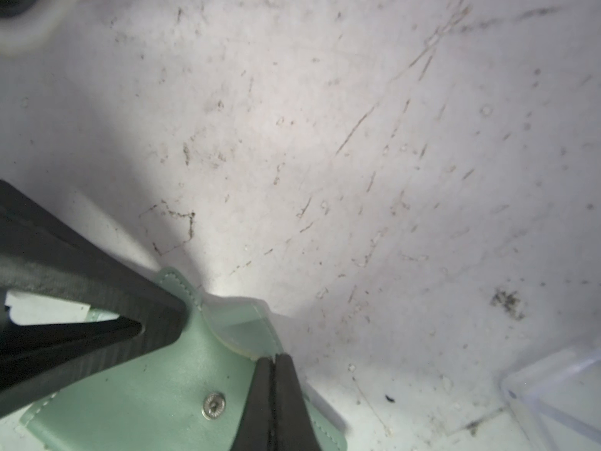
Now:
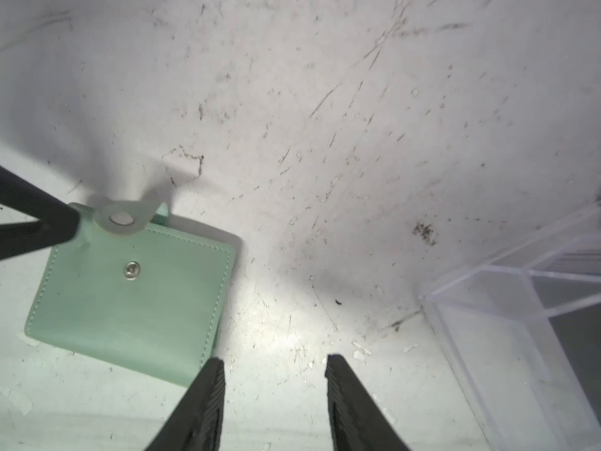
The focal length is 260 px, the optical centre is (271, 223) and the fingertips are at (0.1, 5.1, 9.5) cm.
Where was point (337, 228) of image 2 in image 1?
[383, 301]
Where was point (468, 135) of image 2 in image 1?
[567, 166]
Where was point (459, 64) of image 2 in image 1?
[550, 66]
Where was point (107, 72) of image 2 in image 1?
[59, 108]
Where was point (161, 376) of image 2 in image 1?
out of view
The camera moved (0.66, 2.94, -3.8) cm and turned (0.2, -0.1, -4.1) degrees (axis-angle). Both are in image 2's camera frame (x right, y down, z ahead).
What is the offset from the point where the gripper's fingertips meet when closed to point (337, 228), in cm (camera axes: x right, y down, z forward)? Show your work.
Same point in image 1: (383, 301)
Lens distortion: small
Corrected for the turn = (383, 301) rotated by (-0.2, 0.1, 4.1) degrees = (378, 310)
Disparity in y = 310 - 228 = 82 px
Pixels from centre = 310 - 223 = 87 px
Depth = (focal length · move down - pixels from centre · move ahead) / disparity = (260 · 2.94 - 87 · (-3.8)) / 82 = (764.4 - (-330.6)) / 82 = 1095 / 82 = 13.4 cm
Right of the camera = (x - centre x) · depth / focal length = (337 - 271) · 13.4 / 260 = 3.4 cm
Down from the camera = (y - centre y) · depth / focal length = (228 - 223) · 13.4 / 260 = 0.3 cm
From the fingertips = (right, down, depth) - fingertips = (3.4, 0.3, 13.4) - (0.1, 5.1, 9.5) = (3.3, -4.8, 3.9) cm
Is that point where the fingertips would close? no
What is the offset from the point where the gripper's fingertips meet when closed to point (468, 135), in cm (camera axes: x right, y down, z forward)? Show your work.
Same point in image 1: (567, 166)
Lens distortion: small
Corrected for the turn = (567, 166) rotated by (-0.2, 0.1, 4.1) degrees = (571, 188)
Disparity in x = 571 - 468 = 103 px
Pixels from centre = 571 - 271 = 300 px
Depth = (focal length · move right - pixels from centre · move ahead) / disparity = (260 · 0.66 - 300 · (-3.8)) / 103 = (171.6 - (-1140)) / 103 = 1311.6 / 103 = 12.7 cm
Right of the camera ≈ 9.6 cm
Down from the camera ≈ -4.0 cm
From the fingertips = (right, down, depth) - fingertips = (9.6, -4.0, 12.7) - (0.1, 5.1, 9.5) = (9.5, -9.1, 3.2) cm
Is that point where the fingertips would close? no
